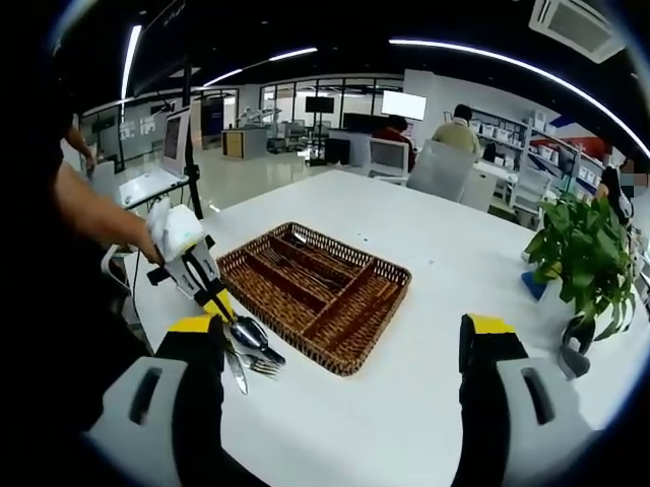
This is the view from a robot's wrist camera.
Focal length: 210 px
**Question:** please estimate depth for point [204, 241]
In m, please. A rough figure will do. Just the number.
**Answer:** 0.27

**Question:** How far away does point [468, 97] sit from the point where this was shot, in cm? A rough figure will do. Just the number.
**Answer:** 342

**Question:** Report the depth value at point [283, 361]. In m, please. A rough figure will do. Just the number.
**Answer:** 0.29

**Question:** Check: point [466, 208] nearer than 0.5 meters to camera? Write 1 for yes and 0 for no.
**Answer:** 0

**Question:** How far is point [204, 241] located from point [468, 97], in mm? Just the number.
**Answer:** 5268

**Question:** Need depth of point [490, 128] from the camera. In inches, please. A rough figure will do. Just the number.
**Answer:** 133

